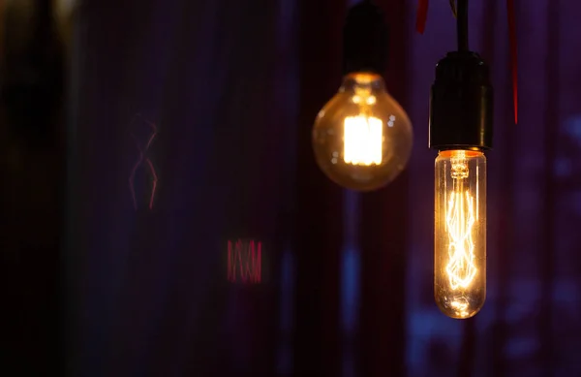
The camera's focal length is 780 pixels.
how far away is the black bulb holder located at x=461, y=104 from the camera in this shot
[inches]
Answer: about 17.6 inches
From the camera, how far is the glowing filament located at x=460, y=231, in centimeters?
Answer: about 47.5 centimeters
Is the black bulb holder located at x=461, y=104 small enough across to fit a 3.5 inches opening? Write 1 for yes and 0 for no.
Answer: 1
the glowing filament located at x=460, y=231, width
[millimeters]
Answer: about 15 millimeters
